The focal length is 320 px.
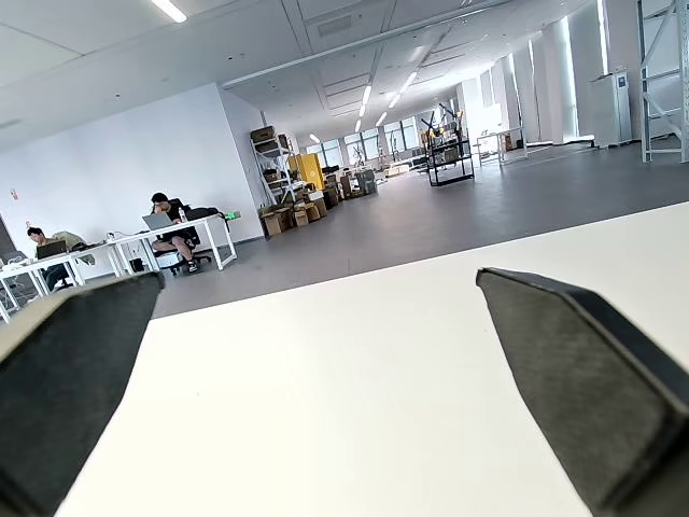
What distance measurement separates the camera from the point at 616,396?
0.051 meters

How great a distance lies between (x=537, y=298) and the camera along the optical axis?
69 millimetres

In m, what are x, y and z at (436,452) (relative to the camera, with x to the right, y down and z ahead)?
(0.058, 0.113, 0.206)

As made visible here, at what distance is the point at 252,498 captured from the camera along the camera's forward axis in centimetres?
21.0

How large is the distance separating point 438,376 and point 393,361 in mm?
52

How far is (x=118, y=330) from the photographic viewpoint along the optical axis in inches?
3.07

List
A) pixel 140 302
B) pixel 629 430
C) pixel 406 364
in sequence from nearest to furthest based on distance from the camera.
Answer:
pixel 629 430
pixel 140 302
pixel 406 364

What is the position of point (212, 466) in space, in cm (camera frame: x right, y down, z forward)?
(-9.8, 14.4, 24.4)

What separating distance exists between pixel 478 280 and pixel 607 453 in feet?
0.175

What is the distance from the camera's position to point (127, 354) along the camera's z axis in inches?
3.19

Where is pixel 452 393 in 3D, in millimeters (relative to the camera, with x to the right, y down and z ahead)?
(84, 93, 253)

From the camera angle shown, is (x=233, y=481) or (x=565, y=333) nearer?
(x=565, y=333)

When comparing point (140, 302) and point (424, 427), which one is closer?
point (140, 302)

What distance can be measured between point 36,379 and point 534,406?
98 mm

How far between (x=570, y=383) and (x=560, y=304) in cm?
1.5

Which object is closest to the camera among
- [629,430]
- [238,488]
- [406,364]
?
[629,430]

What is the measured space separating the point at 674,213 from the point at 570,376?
684 mm

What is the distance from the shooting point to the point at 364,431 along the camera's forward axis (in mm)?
238

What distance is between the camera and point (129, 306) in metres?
0.082

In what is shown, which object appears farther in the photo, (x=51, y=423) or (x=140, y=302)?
(x=140, y=302)

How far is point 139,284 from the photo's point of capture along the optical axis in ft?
0.284

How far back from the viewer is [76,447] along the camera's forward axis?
0.205 ft

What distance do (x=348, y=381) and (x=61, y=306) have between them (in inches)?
10.54
